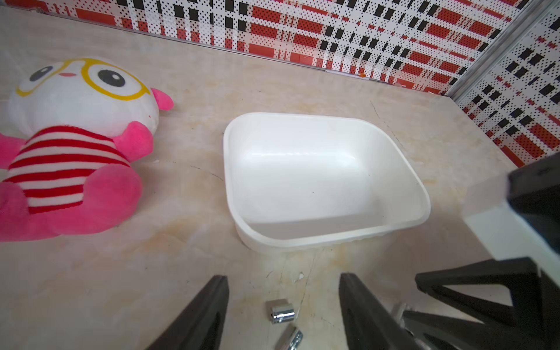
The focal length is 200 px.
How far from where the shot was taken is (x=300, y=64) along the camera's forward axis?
0.561m

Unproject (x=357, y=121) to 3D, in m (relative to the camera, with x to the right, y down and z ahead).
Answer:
(0.116, -0.074, 0.305)

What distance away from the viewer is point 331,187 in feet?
0.979

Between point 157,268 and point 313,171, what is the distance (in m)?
0.224

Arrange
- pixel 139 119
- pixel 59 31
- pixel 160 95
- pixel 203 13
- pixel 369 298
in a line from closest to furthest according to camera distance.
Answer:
pixel 369 298, pixel 139 119, pixel 160 95, pixel 59 31, pixel 203 13

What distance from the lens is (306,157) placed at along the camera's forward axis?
319mm

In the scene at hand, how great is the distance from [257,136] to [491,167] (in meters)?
0.566

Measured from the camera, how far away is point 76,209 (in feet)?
0.508

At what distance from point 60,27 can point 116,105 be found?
353 mm

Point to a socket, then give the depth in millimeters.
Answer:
(281, 312), 186 millimeters

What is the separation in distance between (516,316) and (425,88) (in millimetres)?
723

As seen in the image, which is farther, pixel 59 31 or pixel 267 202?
pixel 59 31

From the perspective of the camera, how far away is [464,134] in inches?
20.85

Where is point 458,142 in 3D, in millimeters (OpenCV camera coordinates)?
(443, -71, 495)

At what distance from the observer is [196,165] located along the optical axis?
0.262 m

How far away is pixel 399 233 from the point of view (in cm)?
28.6

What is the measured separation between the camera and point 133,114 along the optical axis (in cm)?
20.4

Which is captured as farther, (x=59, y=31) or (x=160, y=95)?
(x=59, y=31)
